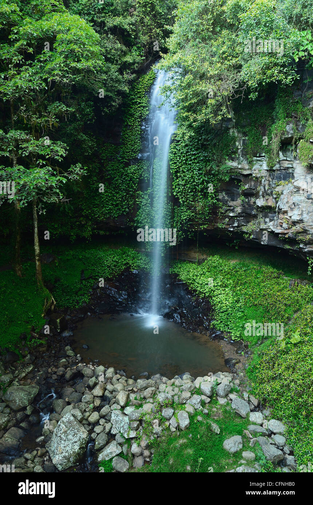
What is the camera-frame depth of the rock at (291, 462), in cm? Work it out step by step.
Edges: (290, 455), (290, 469)
Actual span parallel to the image plane ~ 28.2 cm
Apparent span = 469 - 455 = 14 px
Focal length ~ 260 px
Depth = focal length * actual span / apparent span = 260 * 28.2 / 14 = 523.7 cm
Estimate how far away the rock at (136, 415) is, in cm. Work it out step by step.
Edges: (128, 415), (141, 415)
Actual span parallel to the image plane ~ 31.1 cm
Apparent span = 141 - 128 = 13 px
Depth = focal length * actual span / apparent span = 260 * 31.1 / 13 = 622.0 cm
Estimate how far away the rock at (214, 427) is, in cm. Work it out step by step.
Edges: (209, 422), (219, 431)
Actual span parallel to the image plane ~ 31.0 cm
Apparent span = sqrt((219 - 209)**2 + (431 - 422)**2) = 13 px
Depth = focal length * actual span / apparent span = 260 * 31.0 / 13 = 620.0 cm
